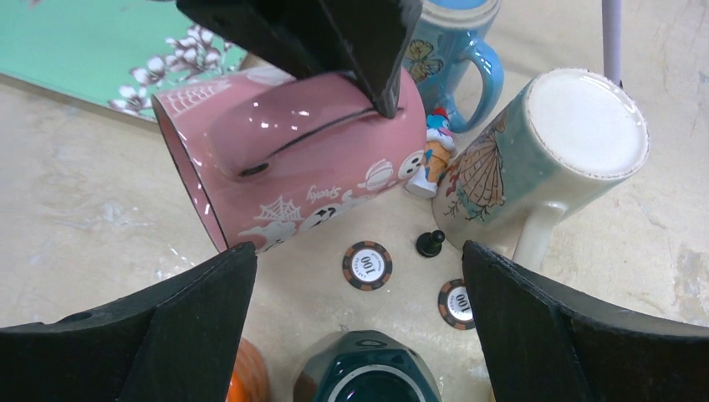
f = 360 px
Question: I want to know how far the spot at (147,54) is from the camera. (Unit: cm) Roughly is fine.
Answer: roughly 33 centimeters

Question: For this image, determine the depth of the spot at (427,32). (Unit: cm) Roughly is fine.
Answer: roughly 25 centimeters

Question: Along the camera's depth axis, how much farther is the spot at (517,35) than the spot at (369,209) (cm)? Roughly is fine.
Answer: roughly 10 centimeters

